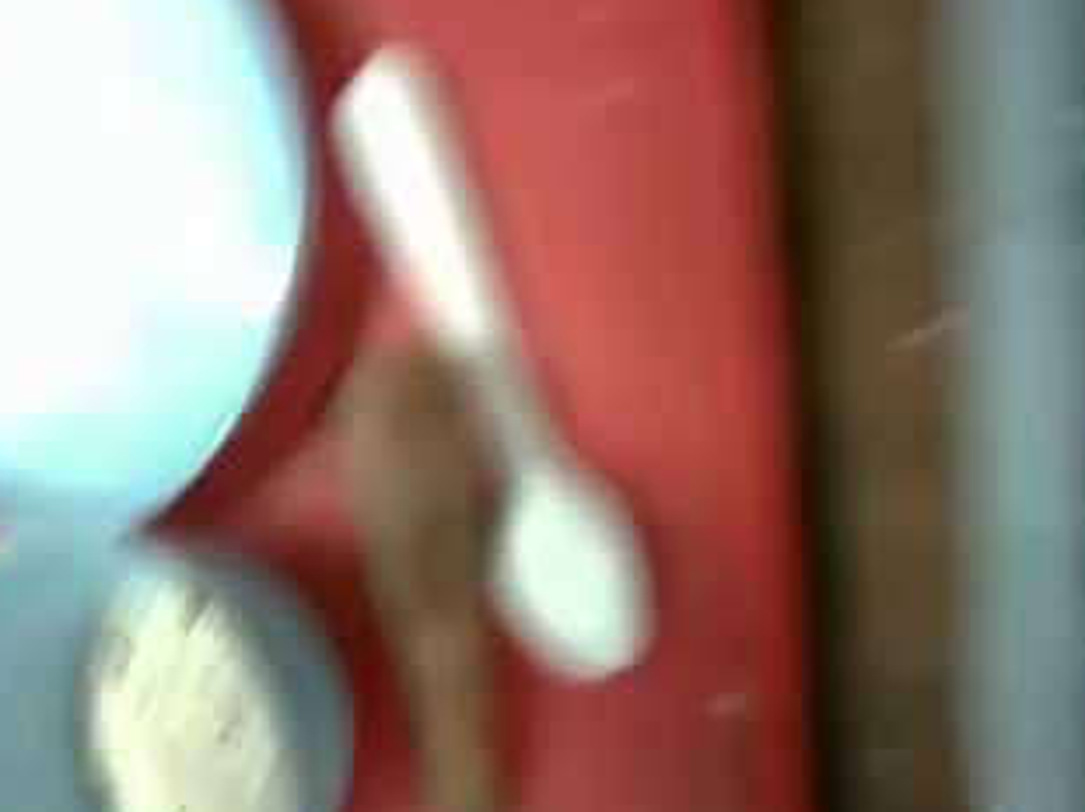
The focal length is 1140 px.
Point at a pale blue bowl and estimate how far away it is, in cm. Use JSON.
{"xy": [68, 488], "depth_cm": 32.8}
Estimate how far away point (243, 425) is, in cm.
30.9
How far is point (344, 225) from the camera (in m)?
0.290
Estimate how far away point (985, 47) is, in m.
0.231
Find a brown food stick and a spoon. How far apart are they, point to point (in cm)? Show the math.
Brown food stick: at (418, 467), depth ≈ 25.7 cm
Spoon: at (572, 600), depth ≈ 27.1 cm
Difference in the image plane ≈ 4.7 cm
Depth difference = 27.1 - 25.7 = 1.4 cm
Total distance = sqrt(difference in the image plane^2 + depth difference^2) = sqrt(4.7^2 + 1.4^2) = 4.9 cm
